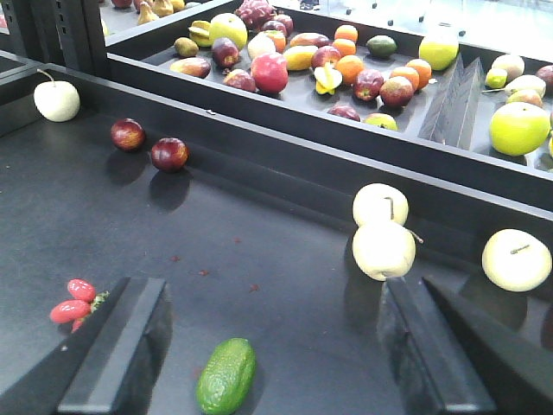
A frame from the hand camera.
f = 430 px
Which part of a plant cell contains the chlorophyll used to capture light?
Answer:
The chloroplasts contain the chlorophyll that captures light.
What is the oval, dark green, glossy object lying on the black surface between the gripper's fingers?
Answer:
It looks like a green fruit or vegetable, similar to a small cucumber or avocado.
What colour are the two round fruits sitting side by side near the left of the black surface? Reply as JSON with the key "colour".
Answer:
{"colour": "dark red"}
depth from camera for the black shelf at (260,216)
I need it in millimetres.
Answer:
697 mm
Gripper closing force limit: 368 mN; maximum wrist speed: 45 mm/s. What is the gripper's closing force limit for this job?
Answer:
368 mN
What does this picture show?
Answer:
A gripper's two dark fingers reach over a black surface with a few scattered fruits, in front of dark trays filled with many more colourful fruits.
